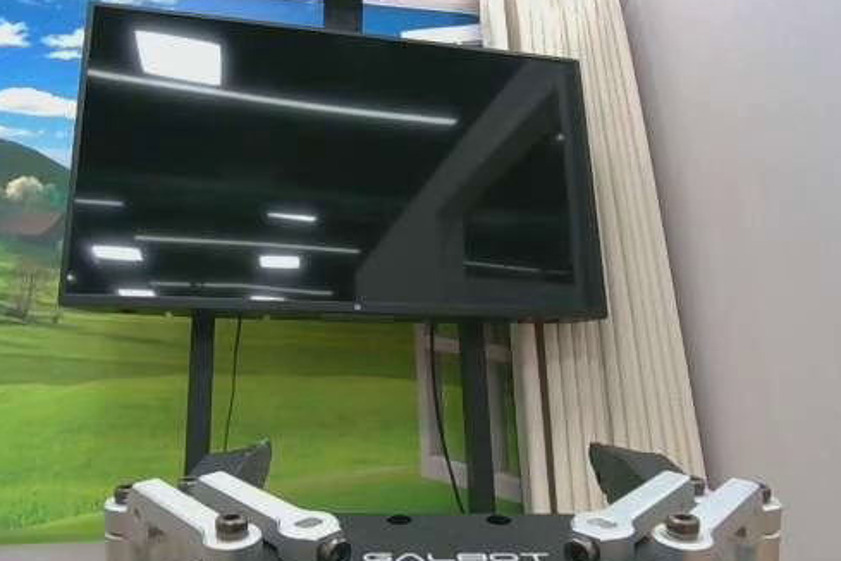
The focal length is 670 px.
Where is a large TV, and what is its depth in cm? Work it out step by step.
Position in the image: (267, 167)
Edge pixels: (75, 154), (594, 199)
Size in pixels = √((594 − 75)² + (199 − 154)²) = 521 px
Real size ≈ 94.5 cm
Distance from the camera = focal length × real size / size in pixels = 670 × 94.5 / 521 = 121.5 cm
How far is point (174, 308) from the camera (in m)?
1.096
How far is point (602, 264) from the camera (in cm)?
137.8
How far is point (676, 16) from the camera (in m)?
1.476
